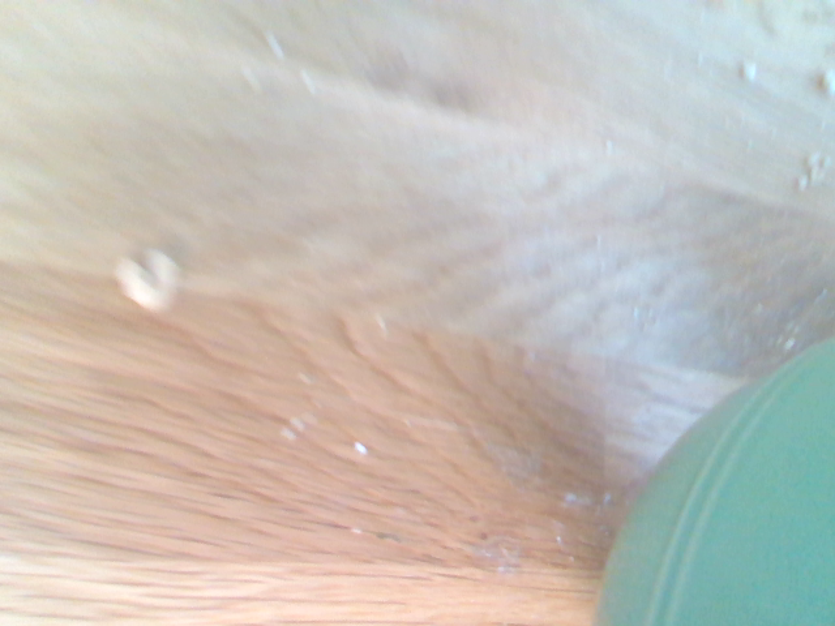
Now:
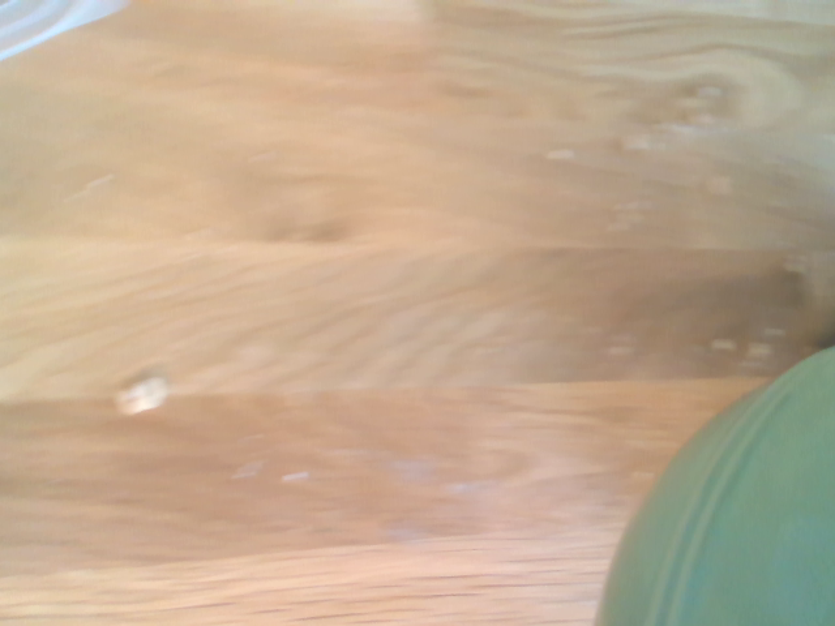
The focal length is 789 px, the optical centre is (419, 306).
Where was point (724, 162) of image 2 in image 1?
out of view
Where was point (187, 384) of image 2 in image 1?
[216, 275]
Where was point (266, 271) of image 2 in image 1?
[357, 131]
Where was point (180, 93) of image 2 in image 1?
out of view
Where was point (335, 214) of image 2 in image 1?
[463, 72]
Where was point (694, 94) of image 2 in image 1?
out of view
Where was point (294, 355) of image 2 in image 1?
[378, 264]
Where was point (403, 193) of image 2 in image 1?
[555, 67]
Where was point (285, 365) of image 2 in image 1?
[364, 277]
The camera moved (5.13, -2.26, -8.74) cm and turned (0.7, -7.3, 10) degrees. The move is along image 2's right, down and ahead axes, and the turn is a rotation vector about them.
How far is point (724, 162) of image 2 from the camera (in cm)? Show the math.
Same point in image 1: out of view, so can't triangulate
Estimated depth ≈ 30.9 cm
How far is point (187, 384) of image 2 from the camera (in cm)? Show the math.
Same point in image 1: (216, 275)
Lens distortion: small
With the camera's turn undone = (216, 275) rotated by (-0.7, 7.3, -10) degrees = (318, 311)
Parallax in x = 318 − 187 = 131 px
Pixels from centre = 318 − 419 = -101 px
Depth = (focal length × move right − pixels from centre × move ahead) / parallax = (789 × 5.13 − (-101) × (-8.74)) / 131 = (4047.57 − 882.74) / 131 = 3164.83 / 131 = 24.2 cm
